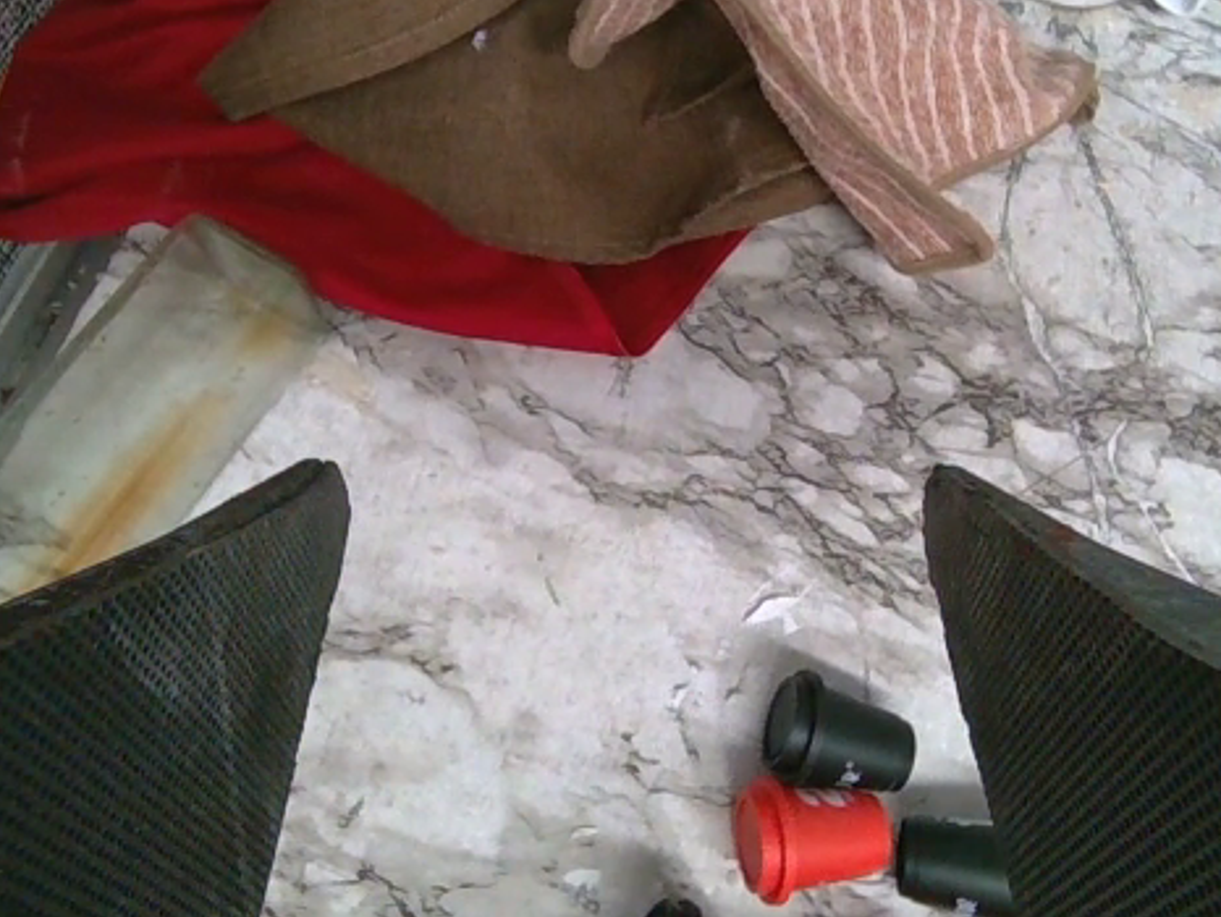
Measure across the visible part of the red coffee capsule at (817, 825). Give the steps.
Physical span ≈ 4.7 cm
Endpoints: (736, 851), (881, 805)
Apparent span = √((881 − 736)² + (851 − 805)²) = 152 px
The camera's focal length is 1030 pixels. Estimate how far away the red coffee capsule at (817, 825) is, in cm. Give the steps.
Depth = focal length × physical span ÷ apparent span = 1030 × 4.7 ÷ 152 = 31.8 cm
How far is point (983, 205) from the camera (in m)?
0.447
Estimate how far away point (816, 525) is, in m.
0.379
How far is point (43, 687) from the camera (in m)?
0.075
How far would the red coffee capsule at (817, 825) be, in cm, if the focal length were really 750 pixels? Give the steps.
Depth = focal length × physical span ÷ apparent span = 750 × 4.7 ÷ 152 = 23.2 cm
